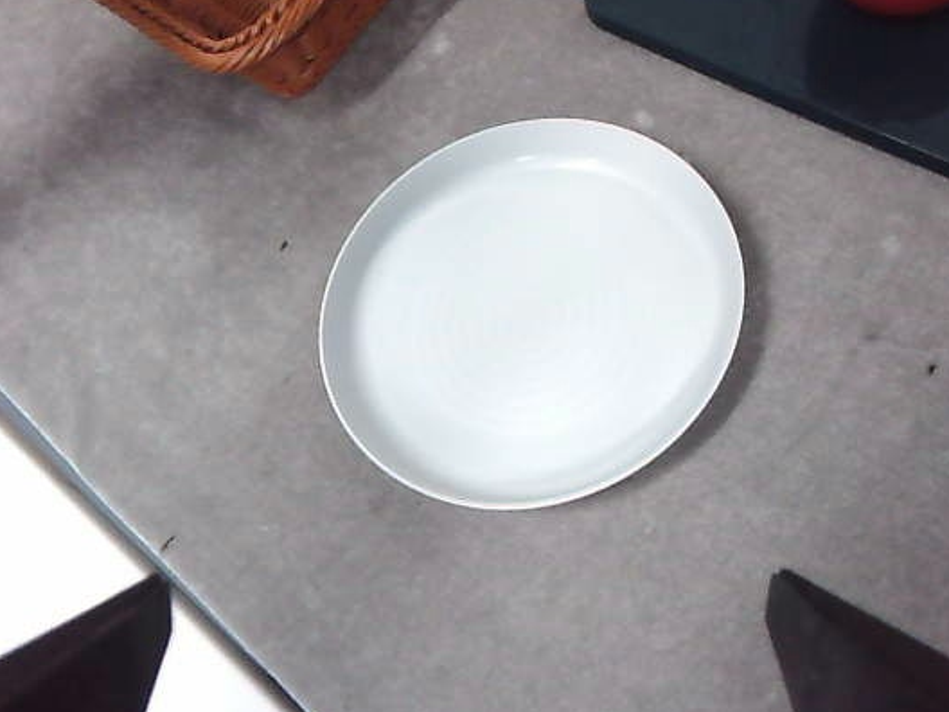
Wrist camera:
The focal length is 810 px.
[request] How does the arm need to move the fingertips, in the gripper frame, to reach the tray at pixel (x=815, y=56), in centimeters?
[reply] 15.5 cm to the right, 8.5 cm up, 29.4 cm forward
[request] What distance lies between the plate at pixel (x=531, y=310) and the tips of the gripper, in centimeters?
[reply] 25.2 cm
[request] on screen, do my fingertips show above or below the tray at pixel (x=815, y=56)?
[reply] below
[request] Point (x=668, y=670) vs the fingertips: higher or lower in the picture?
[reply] lower
